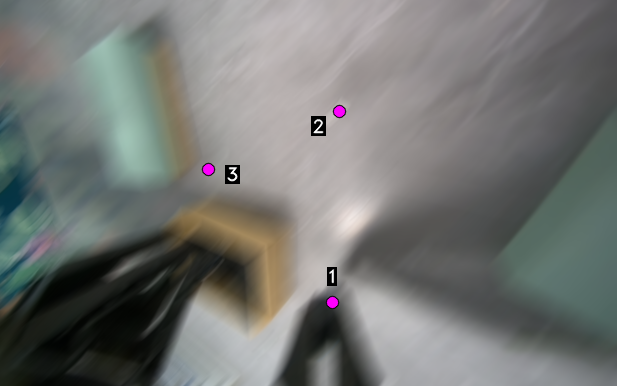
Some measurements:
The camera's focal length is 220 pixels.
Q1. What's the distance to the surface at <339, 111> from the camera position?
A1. 9.6 cm, roughly.

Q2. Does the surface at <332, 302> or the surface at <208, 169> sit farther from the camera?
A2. It would be the surface at <208, 169>.

